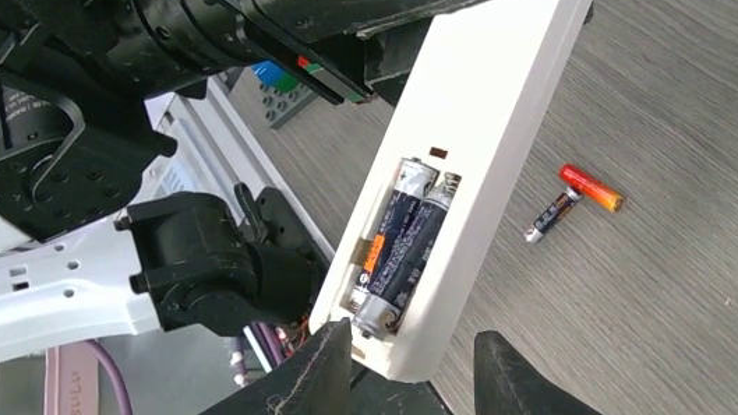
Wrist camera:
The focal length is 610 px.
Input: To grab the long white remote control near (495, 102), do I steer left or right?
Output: right
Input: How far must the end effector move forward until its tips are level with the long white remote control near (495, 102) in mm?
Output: 50
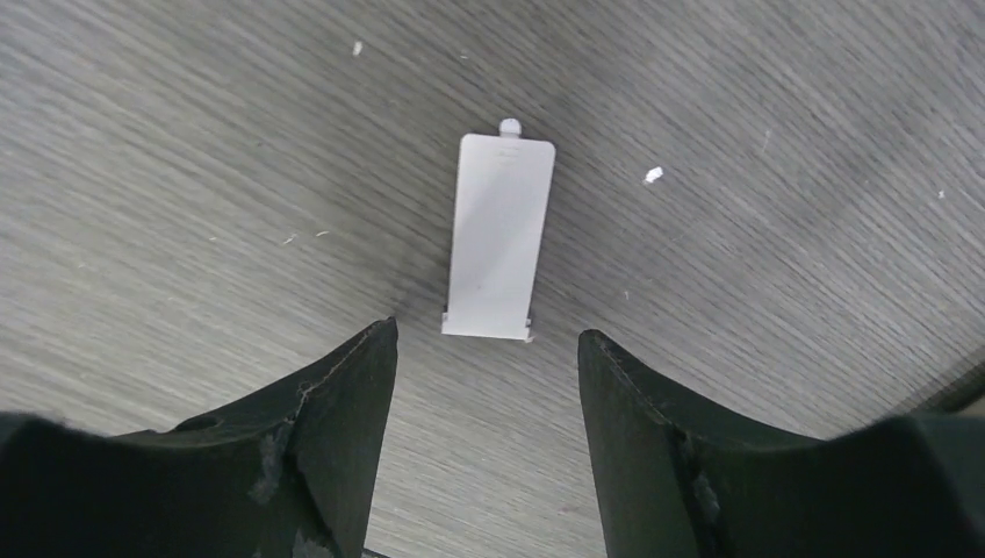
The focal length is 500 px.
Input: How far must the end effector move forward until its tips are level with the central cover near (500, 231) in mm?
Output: 16
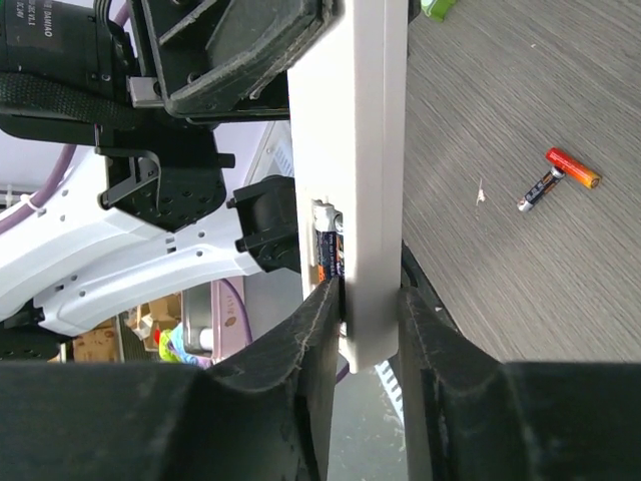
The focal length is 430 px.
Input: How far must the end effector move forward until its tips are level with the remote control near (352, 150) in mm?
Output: 11
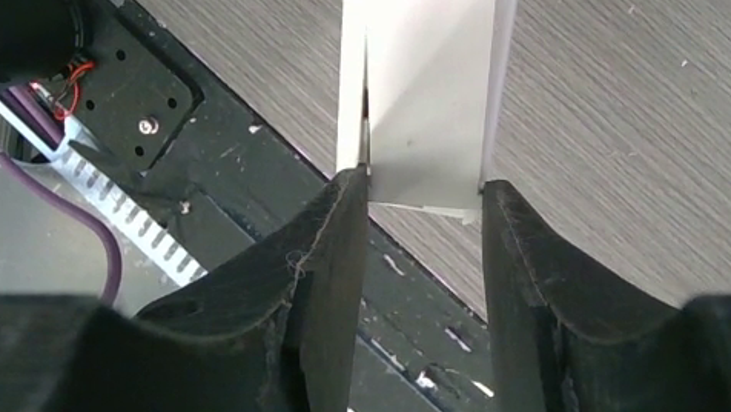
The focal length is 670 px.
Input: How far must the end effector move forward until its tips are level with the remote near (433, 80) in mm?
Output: 11
